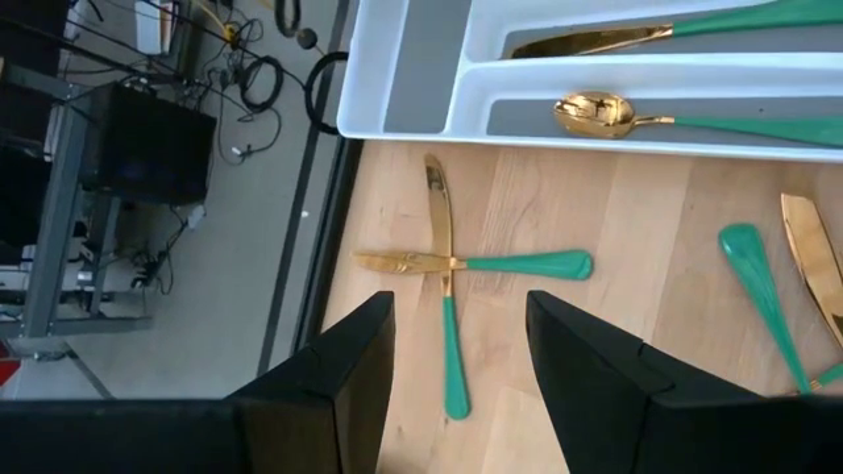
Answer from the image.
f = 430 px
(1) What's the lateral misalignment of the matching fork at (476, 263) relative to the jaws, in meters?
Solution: right: 0.032
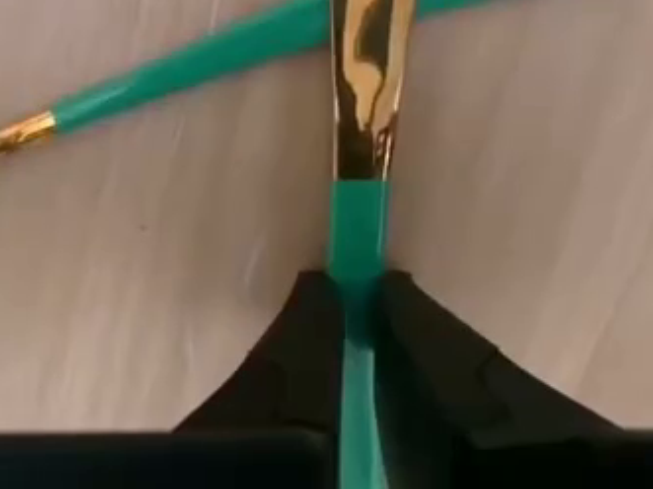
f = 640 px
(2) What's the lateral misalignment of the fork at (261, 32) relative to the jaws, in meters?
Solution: left: 0.016
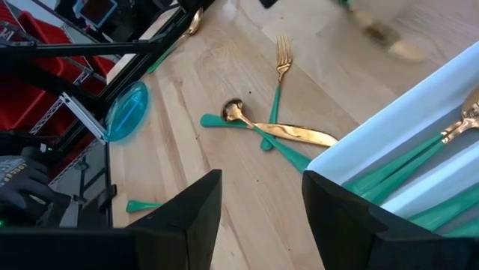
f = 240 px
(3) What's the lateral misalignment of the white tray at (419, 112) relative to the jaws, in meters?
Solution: right: 0.145
